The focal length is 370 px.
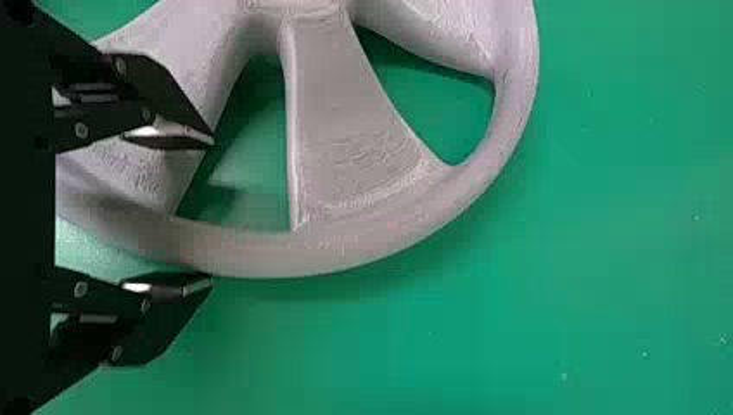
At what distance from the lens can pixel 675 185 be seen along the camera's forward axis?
0.901 ft

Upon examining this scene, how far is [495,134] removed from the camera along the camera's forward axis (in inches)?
7.66

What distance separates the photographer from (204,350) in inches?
6.45

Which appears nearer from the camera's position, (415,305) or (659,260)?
(415,305)

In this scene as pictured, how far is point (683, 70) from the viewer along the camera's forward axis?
0.317m

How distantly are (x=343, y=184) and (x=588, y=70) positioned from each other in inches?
8.95

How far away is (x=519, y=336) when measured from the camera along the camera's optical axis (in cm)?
20.5

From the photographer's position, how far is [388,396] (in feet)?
0.583

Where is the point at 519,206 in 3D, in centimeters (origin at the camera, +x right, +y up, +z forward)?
(9.3, 0.3, 23.0)

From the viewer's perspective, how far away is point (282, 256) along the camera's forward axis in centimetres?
15.6

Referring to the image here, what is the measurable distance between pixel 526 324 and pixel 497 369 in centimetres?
3.1

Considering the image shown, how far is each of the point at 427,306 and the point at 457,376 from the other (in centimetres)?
3.7

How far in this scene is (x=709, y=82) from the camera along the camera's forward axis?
1.058 ft

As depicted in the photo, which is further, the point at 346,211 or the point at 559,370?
the point at 559,370

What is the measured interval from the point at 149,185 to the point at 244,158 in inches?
1.99

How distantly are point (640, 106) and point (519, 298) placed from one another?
198 millimetres

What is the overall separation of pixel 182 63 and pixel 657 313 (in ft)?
1.000

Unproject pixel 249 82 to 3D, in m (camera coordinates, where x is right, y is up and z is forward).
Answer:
(-0.065, 0.071, 0.204)

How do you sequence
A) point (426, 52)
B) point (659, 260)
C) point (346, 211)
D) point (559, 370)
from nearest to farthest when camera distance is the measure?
1. point (346, 211)
2. point (559, 370)
3. point (426, 52)
4. point (659, 260)

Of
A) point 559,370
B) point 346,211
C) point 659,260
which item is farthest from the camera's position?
point 659,260

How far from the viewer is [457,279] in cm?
20.4

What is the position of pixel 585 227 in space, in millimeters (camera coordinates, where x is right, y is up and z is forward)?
(140, -11, 240)

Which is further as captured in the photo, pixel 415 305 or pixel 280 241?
pixel 415 305
